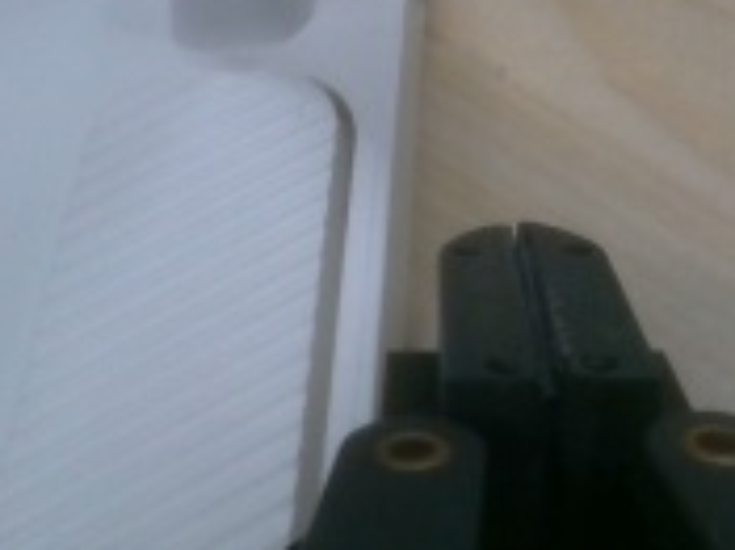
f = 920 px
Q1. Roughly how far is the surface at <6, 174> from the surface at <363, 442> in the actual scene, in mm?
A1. 93 mm

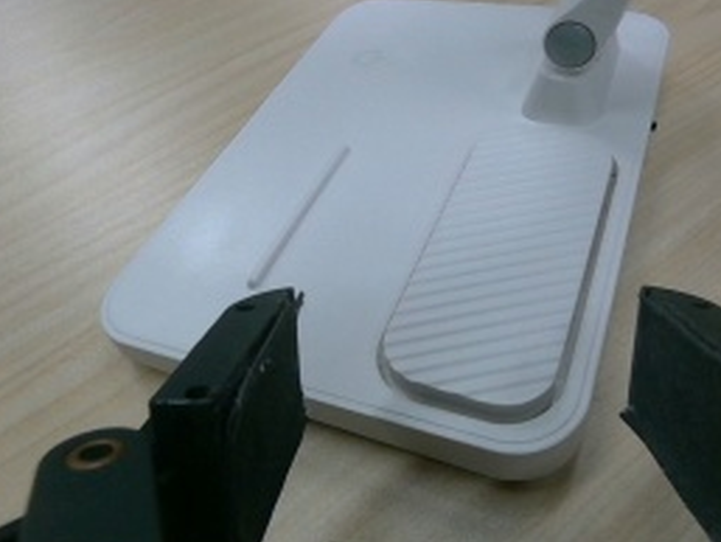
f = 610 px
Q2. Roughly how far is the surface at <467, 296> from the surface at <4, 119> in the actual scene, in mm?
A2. 207 mm

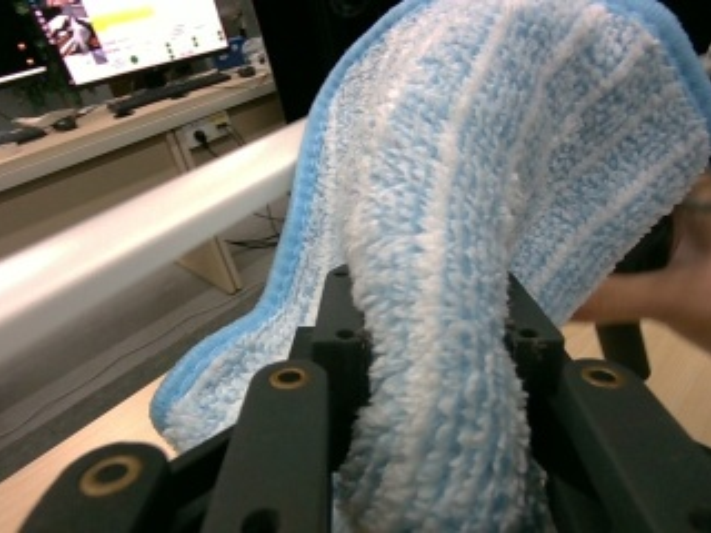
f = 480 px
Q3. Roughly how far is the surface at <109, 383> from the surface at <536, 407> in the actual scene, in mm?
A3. 1826 mm

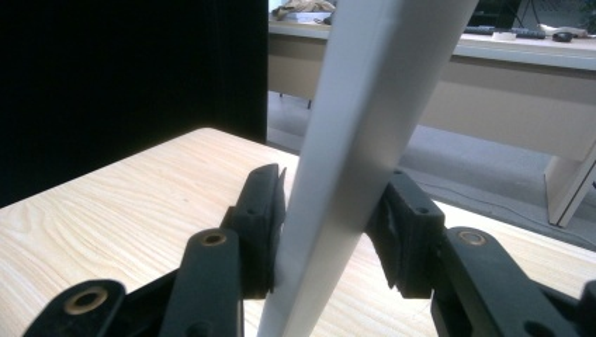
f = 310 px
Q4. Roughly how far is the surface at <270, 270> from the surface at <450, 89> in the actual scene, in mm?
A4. 1528 mm

